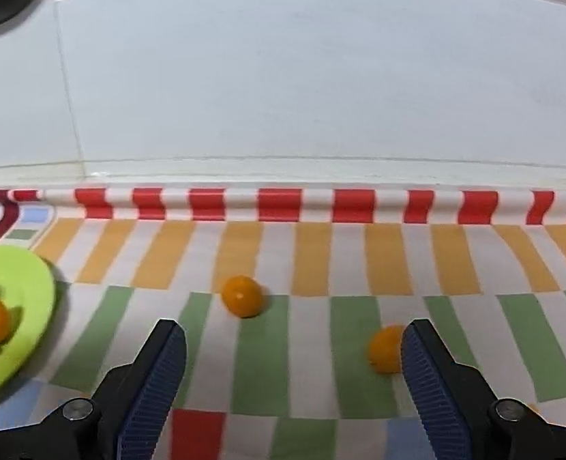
Question: Now determine: the surface at (482, 190) or the surface at (475, 426), which is farther from the camera? Return JSON.
Answer: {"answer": "surface at (482, 190)"}

Question: Give me the depth of the surface at (30, 121). (Unit: cm) Return JSON.
Answer: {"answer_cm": 41}

Question: At what distance from the camera does the surface at (95, 370) appear? (Unit: cm) Return JSON.
Answer: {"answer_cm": 28}

Question: The surface at (95, 370) from the surface at (217, 87), distance? (Unit: cm) Return JSON.
Answer: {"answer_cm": 27}

